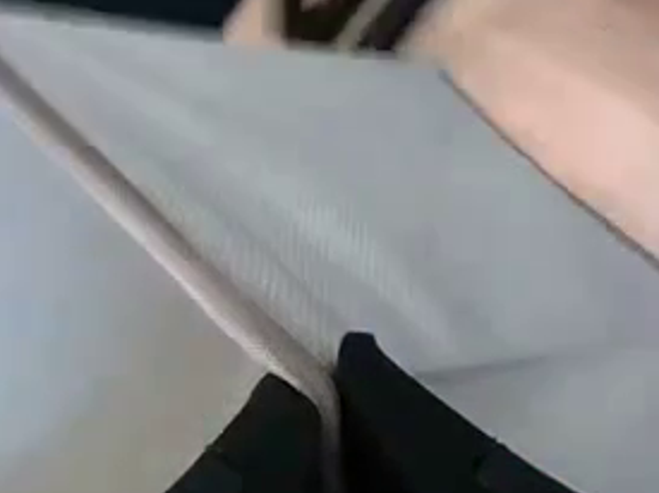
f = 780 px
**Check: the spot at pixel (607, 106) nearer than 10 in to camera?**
no

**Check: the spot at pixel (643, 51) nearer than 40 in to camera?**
yes

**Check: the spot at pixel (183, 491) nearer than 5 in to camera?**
yes

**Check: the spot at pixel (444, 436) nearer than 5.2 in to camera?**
yes

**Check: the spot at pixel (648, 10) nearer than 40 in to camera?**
yes

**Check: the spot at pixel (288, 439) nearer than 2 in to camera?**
no

